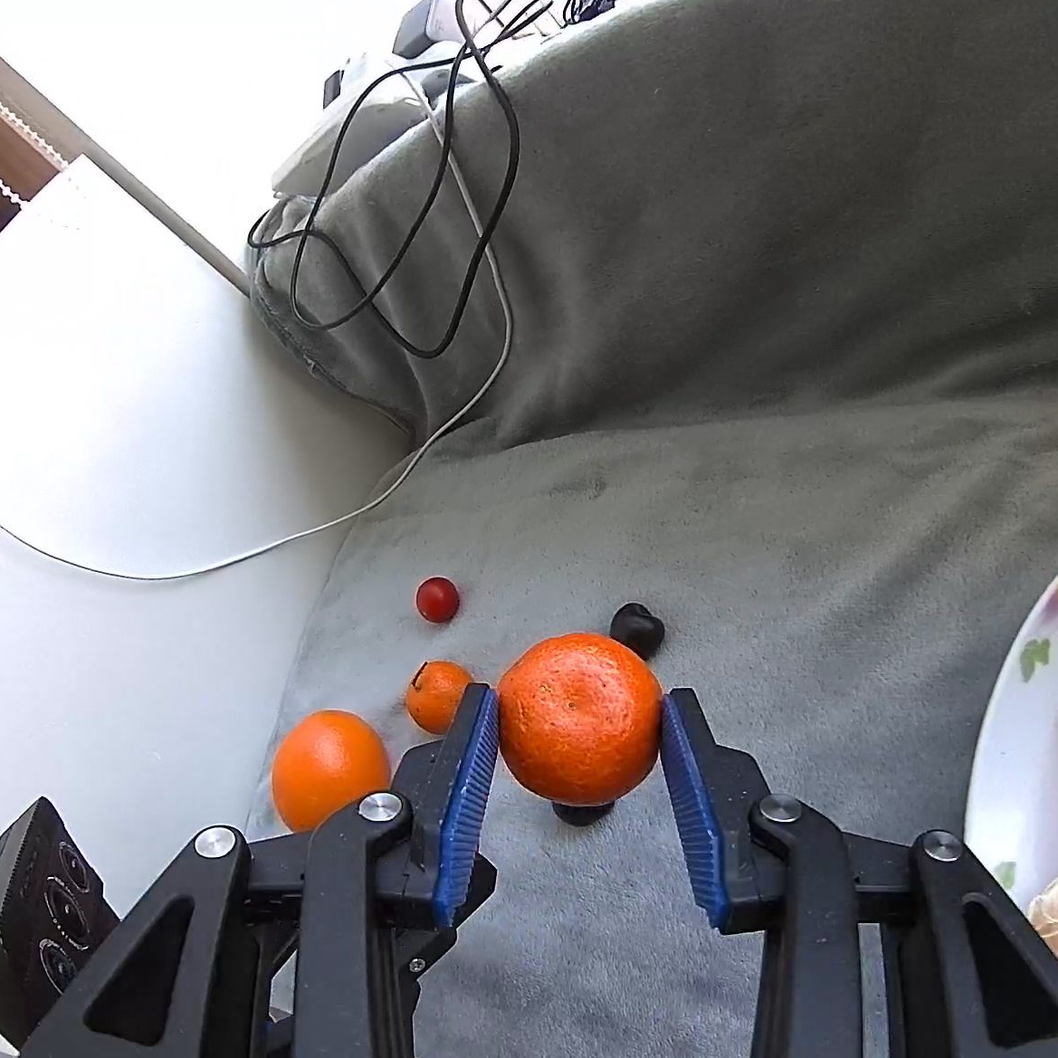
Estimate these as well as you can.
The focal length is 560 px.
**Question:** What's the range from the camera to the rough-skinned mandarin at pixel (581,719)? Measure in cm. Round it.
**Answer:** I'd say 12 cm.

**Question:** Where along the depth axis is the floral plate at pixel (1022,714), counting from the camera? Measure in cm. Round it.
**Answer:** Around 12 cm.

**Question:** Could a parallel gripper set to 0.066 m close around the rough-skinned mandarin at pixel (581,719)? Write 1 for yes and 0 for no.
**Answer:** 1

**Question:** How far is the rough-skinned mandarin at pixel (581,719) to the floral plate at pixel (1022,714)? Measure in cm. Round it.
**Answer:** I'd say 13 cm.

